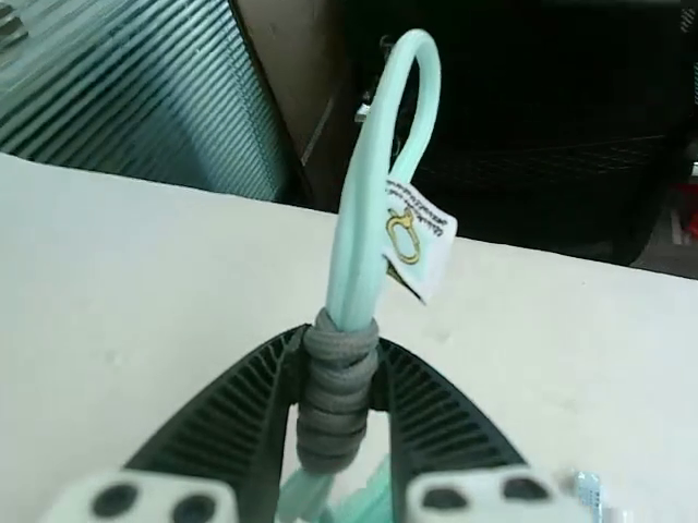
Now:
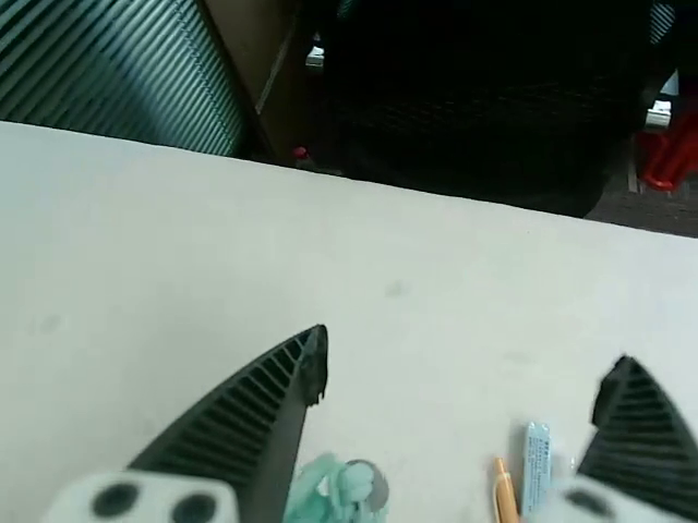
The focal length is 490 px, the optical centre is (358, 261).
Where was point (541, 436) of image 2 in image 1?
[591, 486]
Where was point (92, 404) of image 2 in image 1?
[147, 435]
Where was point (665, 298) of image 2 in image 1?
out of view
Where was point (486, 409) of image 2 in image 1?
[534, 456]
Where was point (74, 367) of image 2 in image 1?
[132, 399]
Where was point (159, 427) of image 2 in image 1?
hidden
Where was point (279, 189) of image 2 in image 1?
[328, 233]
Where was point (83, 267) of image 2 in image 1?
[145, 304]
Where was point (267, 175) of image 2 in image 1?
[317, 221]
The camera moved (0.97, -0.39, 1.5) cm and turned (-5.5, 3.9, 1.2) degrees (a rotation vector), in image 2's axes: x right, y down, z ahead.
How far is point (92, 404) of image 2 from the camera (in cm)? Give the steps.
In image 1: (147, 435)
Lens distortion: small
With the camera's turn undone = (147, 435) rotated by (5.5, -3.9, -1.2) degrees = (116, 393)
Shift in x = 116 − 92 = 24 px
Pixels from centre = 116 − 358 = -242 px
Depth = (focal length × move right − pixels from centre × move ahead) / shift = (490 × 0.97 − (-242) × 1.5) / 24 = (475.3 − (-363)) / 24 = 838.3 / 24 = 34.9 cm
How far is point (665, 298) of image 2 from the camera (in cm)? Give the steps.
In image 1: out of view, so can't triangulate
Estimated depth ≈ 37.8 cm
